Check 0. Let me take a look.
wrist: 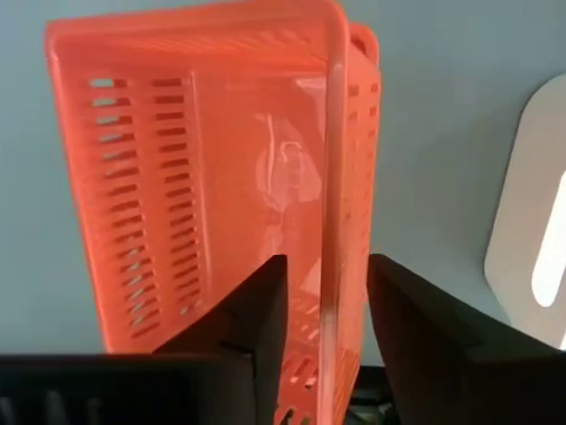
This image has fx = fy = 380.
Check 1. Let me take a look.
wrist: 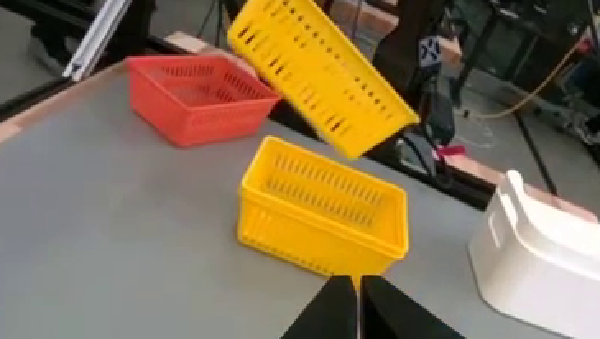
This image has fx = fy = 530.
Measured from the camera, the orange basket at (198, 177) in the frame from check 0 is 7 inches away.
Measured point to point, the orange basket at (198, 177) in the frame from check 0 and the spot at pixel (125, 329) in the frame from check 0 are 3 inches apart.
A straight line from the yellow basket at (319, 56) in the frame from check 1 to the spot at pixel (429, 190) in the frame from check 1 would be 15 inches long.
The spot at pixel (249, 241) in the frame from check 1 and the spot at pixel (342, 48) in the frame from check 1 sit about 8 inches from each other.
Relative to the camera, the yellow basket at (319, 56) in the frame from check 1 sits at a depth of 15 inches.
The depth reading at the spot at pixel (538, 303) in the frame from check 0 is 6 inches.
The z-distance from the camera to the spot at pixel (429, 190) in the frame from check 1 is 28 inches.
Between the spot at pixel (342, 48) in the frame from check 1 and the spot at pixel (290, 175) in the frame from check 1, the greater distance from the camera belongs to the spot at pixel (290, 175) in the frame from check 1.
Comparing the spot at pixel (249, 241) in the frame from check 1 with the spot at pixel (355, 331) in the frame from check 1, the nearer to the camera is the spot at pixel (355, 331) in the frame from check 1.
